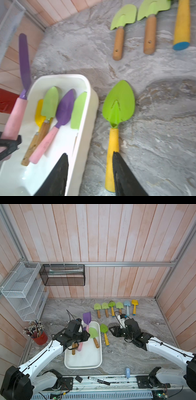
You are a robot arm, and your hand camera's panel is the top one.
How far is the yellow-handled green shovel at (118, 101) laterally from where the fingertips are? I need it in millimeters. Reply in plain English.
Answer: Relative to the jaws, the side-to-side position of the yellow-handled green shovel at (118, 101) is 56 millimeters to the right.
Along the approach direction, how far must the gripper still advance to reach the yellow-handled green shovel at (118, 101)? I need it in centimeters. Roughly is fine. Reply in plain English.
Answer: Looking down the gripper's axis, the fingertips are behind the yellow-handled green shovel at (118, 101) by 14 centimeters.
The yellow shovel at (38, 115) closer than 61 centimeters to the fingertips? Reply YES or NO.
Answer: YES
